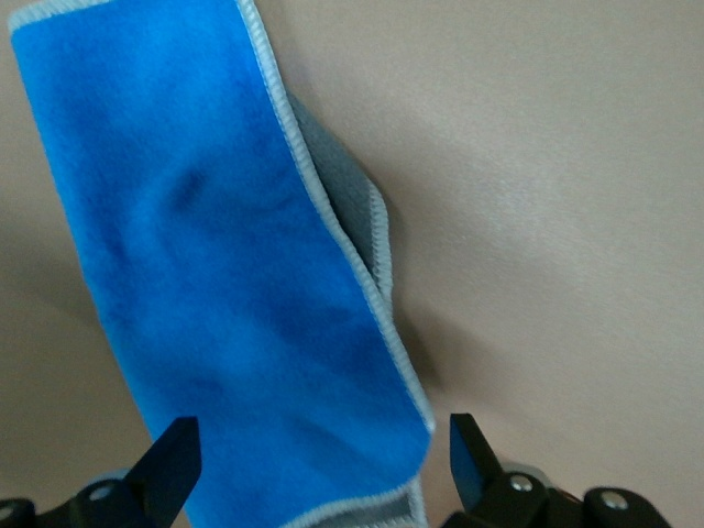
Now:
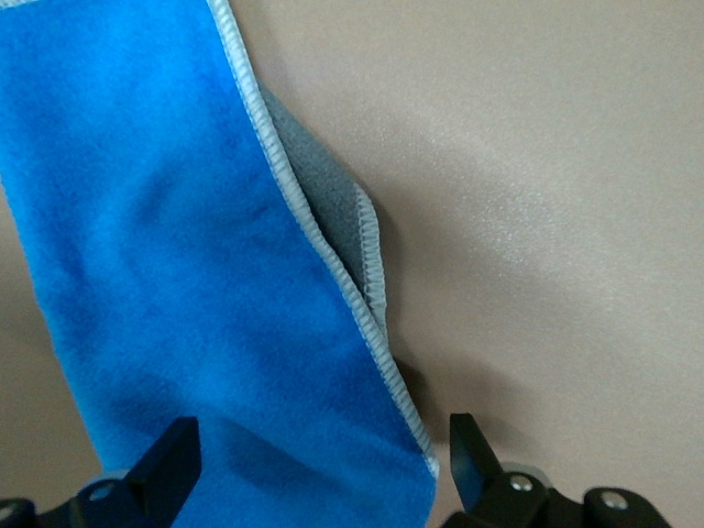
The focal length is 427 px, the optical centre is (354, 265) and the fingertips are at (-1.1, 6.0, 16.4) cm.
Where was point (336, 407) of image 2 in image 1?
[347, 371]
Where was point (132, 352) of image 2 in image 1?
[169, 322]
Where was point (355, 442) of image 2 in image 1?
[363, 401]
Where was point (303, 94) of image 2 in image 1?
[322, 98]
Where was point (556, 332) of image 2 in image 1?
[534, 308]
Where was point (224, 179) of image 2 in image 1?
[255, 174]
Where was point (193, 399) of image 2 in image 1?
[223, 363]
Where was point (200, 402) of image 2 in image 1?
[229, 365]
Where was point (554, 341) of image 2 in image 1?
[532, 315]
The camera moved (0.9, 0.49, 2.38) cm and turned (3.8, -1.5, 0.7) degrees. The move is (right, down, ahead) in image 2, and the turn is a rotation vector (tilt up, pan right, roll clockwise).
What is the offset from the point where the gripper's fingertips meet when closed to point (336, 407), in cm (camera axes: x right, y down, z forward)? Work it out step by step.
Same point in image 1: (347, 371)
Lens distortion: small
With the camera's turn undone = (347, 371) rotated by (-3.8, 1.5, -0.7) degrees = (360, 402)
Shift in x = 360 - 336 = 24 px
Pixels from centre = 360 - 354 = 6 px
Depth = (focal length × move right - pixels from centre × move ahead) / shift = (427 × 0.9 - 6 × 2.38) / 24 = (384.3 - 14.28) / 24 = 370.02 / 24 = 15.4 cm
Right of the camera = (x - centre x) × depth / focal length = (336 - 354) × 15.4 / 427 = -0.6 cm
Down from the camera = (y - centre y) × depth / focal length = (407 - 265) × 15.4 / 427 = 5.1 cm
Offset = (right, down, depth) - fingertips = (-0.6, 5.1, 15.4) - (-1.1, 6.0, 16.4) = (0.5, -0.9, -1.0) cm
Between the fingers? yes
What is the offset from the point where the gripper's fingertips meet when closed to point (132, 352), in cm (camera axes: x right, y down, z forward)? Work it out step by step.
Same point in image 1: (169, 322)
Lens distortion: small
With the camera's turn undone = (169, 322) rotated by (-3.8, 1.5, -0.7) degrees = (181, 353)
Shift in x = 181 - 132 = 49 px
Pixels from centre = 181 - 354 = -173 px
Depth = (focal length × move right - pixels from centre × move ahead) / shift = (427 × 0.9 - (-173) × 2.38) / 49 = (384.3 - (-411.74)) / 49 = 796.04 / 49 = 16.2 cm
Right of the camera = (x - centre x) × depth / focal length = (132 - 354) × 16.2 / 427 = -8.4 cm
Down from the camera = (y - centre y) × depth / focal length = (352 - 265) × 16.2 / 427 = 3.3 cm
Offset = (right, down, depth) - fingertips = (-8.4, 3.3, 16.2) - (-1.1, 6.0, 16.4) = (-7.3, -2.7, -0.2) cm
Between the fingers? no
